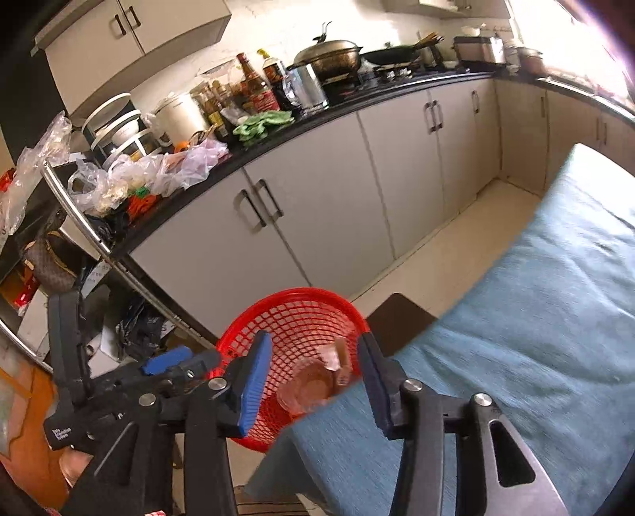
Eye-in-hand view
Q1. Of the two, the spot at pixel (179, 255) and the spot at pixel (176, 160), which one is farther back?
A1. In terms of distance to the camera, between the spot at pixel (179, 255) and the spot at pixel (176, 160) the larger belongs to the spot at pixel (179, 255).

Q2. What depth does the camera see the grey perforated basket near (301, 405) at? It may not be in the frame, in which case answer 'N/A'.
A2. N/A

Q3. Where in the image do you see any tabletop, and how far from the camera (in cm)? It may not be in the frame, in which case answer 'N/A'.
A3. (318, 119), 58.7 cm

